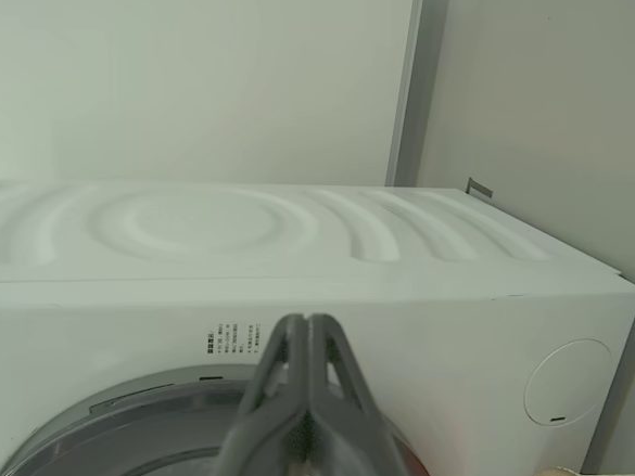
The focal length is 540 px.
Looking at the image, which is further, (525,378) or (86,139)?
(86,139)

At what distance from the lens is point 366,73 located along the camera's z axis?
2.989 feet

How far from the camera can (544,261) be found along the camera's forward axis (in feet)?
1.626

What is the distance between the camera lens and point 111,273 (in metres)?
0.382

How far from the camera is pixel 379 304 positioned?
1.306ft

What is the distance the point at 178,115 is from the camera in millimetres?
869

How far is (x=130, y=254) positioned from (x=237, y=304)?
11.2 centimetres

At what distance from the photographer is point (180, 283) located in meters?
0.380

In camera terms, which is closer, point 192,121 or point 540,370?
point 540,370

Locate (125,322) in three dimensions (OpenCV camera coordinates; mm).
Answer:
(-130, 57, 348)

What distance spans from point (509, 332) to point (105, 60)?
0.693 metres

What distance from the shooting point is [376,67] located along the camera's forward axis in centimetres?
91.1

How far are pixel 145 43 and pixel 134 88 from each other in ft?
0.225

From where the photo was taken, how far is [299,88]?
88.5 centimetres

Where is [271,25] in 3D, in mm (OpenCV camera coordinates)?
(-74, -329, 849)

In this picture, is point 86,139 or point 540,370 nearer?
point 540,370

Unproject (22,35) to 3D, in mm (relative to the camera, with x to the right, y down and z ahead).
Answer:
(-431, -296, 768)

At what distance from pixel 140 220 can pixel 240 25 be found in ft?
1.525

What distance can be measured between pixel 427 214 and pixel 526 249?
0.355 ft

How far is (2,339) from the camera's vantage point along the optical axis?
335 millimetres

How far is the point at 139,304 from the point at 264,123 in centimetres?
60.1
